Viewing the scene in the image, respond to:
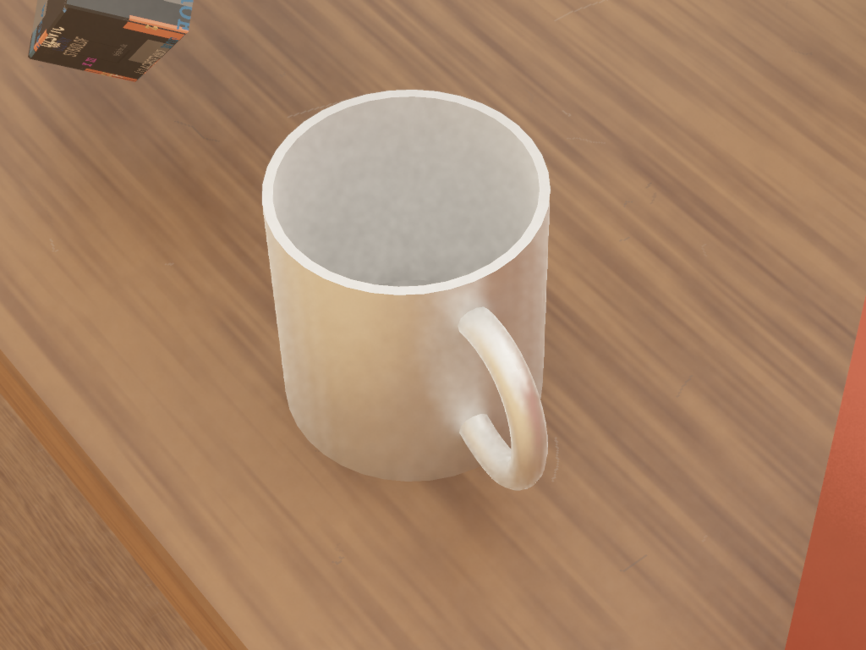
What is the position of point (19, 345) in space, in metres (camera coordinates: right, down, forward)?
(-0.132, 0.007, 0.612)

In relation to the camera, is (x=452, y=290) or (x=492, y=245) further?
(x=492, y=245)

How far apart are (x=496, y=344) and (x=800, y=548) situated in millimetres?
117

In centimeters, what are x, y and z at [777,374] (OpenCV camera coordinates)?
(10.8, 1.6, 59.9)

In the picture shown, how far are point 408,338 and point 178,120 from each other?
19.3 cm

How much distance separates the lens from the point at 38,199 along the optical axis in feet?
2.150

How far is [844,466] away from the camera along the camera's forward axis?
1.187ft

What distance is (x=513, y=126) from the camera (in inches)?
21.74

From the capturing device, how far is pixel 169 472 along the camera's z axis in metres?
0.578

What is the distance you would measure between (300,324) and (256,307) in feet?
0.271

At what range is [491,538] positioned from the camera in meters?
0.560

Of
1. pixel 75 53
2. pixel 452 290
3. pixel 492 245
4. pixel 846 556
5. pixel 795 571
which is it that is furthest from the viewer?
pixel 75 53

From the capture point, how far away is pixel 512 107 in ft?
2.234

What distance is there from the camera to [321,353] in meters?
0.542

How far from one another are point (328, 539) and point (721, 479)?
119 mm

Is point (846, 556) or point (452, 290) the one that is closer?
point (846, 556)

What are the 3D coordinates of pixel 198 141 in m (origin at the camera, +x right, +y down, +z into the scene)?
(-0.083, -0.064, 0.672)

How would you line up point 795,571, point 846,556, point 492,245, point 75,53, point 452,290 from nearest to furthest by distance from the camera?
point 846,556 → point 452,290 → point 795,571 → point 492,245 → point 75,53

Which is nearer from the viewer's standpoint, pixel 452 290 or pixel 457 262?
pixel 452 290

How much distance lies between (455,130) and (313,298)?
77 mm

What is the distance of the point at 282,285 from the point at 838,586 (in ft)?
0.679

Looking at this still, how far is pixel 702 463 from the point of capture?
0.577 metres

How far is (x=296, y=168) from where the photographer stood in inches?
21.93
